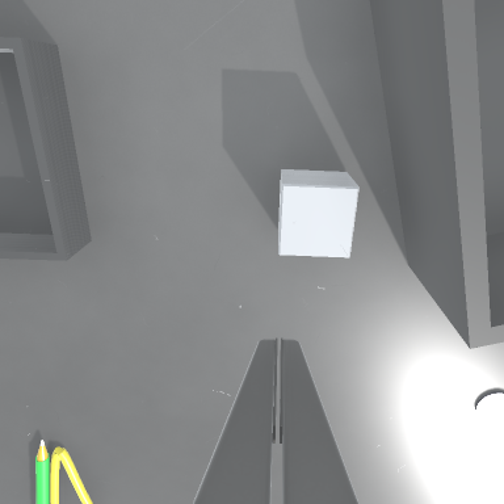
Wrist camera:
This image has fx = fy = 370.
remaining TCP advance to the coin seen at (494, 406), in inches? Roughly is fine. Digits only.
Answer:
4
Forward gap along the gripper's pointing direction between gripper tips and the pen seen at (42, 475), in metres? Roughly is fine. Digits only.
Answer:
0.09
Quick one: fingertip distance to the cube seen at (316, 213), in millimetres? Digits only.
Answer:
69
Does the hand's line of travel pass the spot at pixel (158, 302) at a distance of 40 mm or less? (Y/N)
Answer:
N
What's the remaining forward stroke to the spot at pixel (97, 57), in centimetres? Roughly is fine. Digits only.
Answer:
10
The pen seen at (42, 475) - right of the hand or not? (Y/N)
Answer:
N
